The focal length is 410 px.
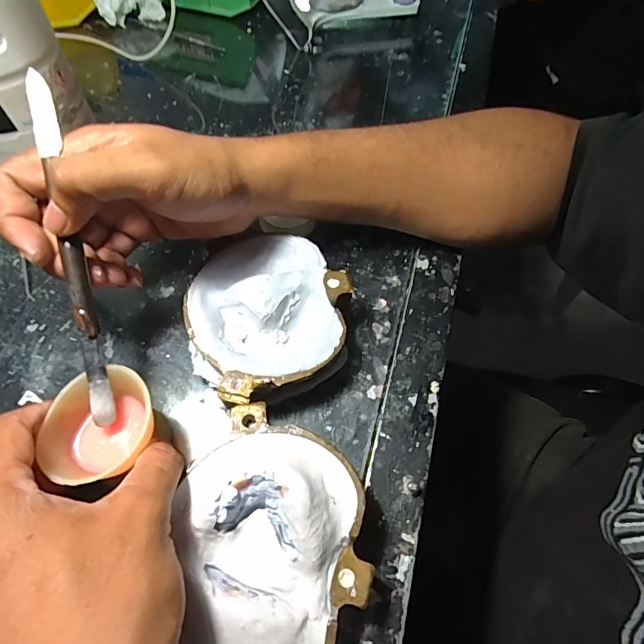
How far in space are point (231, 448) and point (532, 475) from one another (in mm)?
365

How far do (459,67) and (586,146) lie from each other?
23.0 centimetres

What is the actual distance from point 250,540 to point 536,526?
0.819ft

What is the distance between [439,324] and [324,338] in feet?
0.289

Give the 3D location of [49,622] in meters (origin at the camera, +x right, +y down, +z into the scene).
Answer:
(-0.079, 0.087, 0.121)

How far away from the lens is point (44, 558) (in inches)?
5.23

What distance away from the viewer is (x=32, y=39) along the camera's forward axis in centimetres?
19.2

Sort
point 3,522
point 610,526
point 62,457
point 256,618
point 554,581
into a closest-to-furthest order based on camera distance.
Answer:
point 3,522, point 256,618, point 62,457, point 610,526, point 554,581

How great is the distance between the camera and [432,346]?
0.271 metres

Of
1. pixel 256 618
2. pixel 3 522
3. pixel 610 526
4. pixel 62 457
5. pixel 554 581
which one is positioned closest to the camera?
pixel 3 522

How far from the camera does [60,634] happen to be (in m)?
0.120

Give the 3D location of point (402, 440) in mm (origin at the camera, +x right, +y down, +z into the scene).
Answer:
(46, 69, 241)

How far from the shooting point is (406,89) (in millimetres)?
415

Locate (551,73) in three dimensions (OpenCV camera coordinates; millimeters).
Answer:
(440, -476, 783)

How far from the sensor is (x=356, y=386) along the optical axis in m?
0.255

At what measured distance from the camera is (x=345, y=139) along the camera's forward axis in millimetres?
245

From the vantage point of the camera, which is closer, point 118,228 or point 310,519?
point 310,519

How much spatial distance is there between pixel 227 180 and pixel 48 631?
0.626 feet

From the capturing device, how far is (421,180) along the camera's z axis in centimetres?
25.9

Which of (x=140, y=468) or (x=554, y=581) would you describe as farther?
(x=554, y=581)

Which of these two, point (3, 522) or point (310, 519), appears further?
point (310, 519)

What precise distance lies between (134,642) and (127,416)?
0.371ft

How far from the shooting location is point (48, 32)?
202 mm
